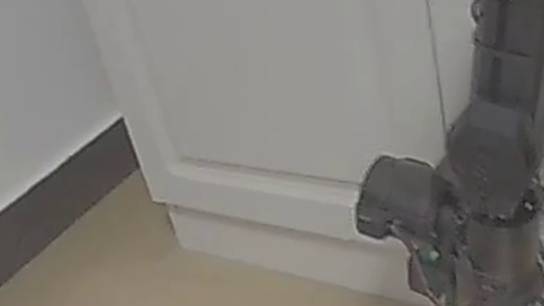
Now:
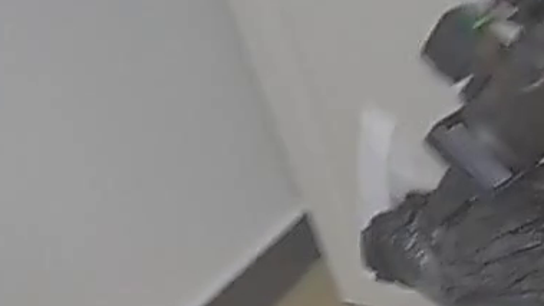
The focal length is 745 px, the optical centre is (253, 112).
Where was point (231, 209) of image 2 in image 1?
[47, 104]
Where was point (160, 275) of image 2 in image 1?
out of view
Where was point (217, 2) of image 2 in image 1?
out of view
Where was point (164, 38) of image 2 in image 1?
out of view
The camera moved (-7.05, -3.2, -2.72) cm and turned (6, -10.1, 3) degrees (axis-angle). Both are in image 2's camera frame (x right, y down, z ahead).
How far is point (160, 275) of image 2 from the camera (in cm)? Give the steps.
Match in image 1: out of view, so can't triangulate
Depth ≈ 98.6 cm
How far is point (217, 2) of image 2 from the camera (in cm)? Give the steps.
Match in image 1: out of view, so can't triangulate
Depth ≈ 106.1 cm
